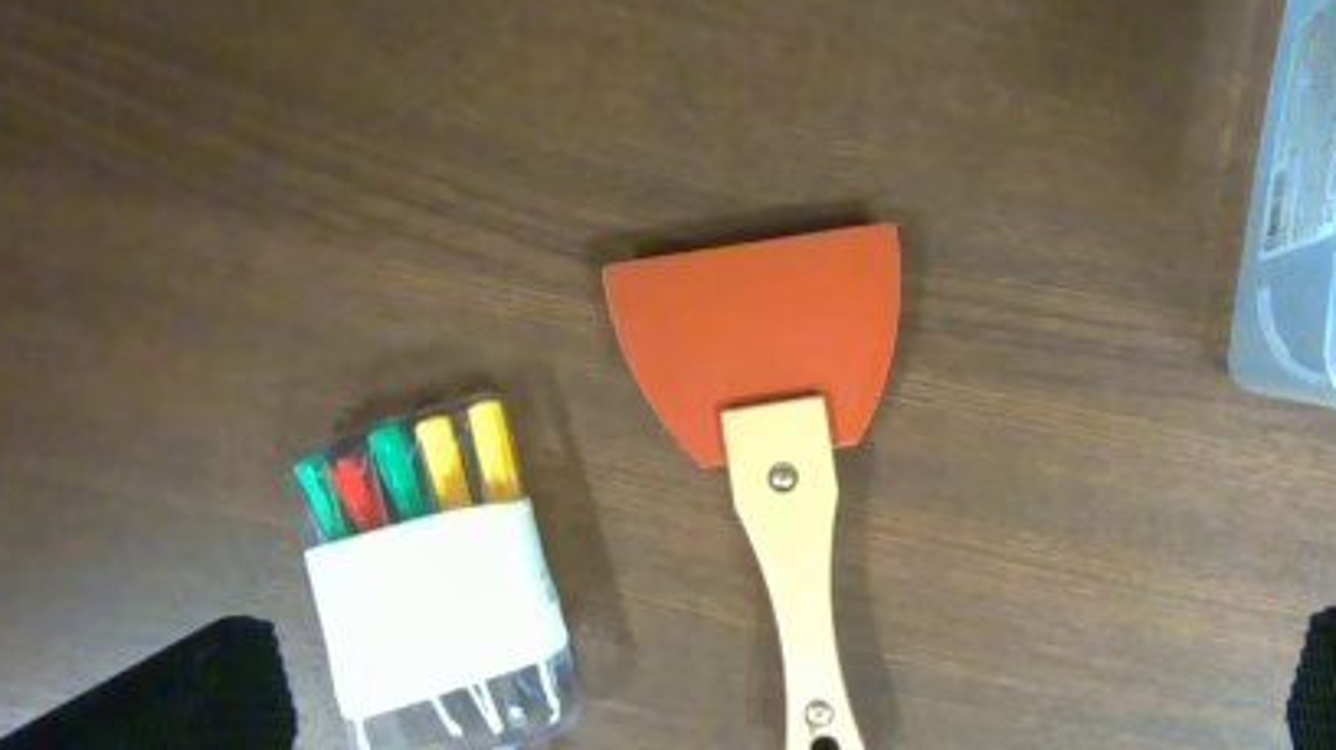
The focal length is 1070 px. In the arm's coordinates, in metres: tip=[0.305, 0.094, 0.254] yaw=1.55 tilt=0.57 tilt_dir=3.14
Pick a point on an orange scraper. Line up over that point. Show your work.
Orange scraper: pixel (754, 325)
Going straight down, the gripper lands at: (801, 487)
Gap right in the image: about -0.016 m
Gap up in the image: about 0.053 m
Image right, in the arm's axes = (cos(yaw), sin(yaw)) = (cos(1.55), sin(1.55)) = (0.021, 1.000)
Image up, in the arm's axes = (-sin(yaw), cos(yaw)) = (-1.000, 0.021)
Move = gap right * image right + gap up * image up = -0.016 * (0.021, 1.000) + 0.053 * (-1.000, 0.021) = (-0.053, -0.015) m
Goal = tip + move = (0.305, 0.094) + (-0.053, -0.015) = (0.252, 0.079) m
Distance to move = sqrt((-0.053)^2 + (-0.015)^2) = 0.055 m
Lined up already (within 0.02 m)? 0.055 >= 0.02, so no
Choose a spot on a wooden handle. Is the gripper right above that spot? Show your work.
Wooden handle: pixel (777, 437)
Going straight down, the gripper lands at: (801, 487)
Gap right in the image: about -0.008 m
Gap up in the image: about 0.016 m
Image right, in the arm's axes = (cos(yaw), sin(yaw)) = (cos(1.55), sin(1.55)) = (0.021, 1.000)
Image up, in the arm's axes = (-sin(yaw), cos(yaw)) = (-1.000, 0.021)
Move = gap right * image right + gap up * image up = -0.008 * (0.021, 1.000) + 0.016 * (-1.000, 0.021) = (-0.016, -0.008) m
Goal = tip + move = (0.305, 0.094) + (-0.016, -0.008) = (0.289, 0.086) m
Distance to move = sqrt((-0.016)^2 + (-0.008)^2) = 0.018 m
Lined up (within 0.02 m)? 0.018 < 0.02, so yes
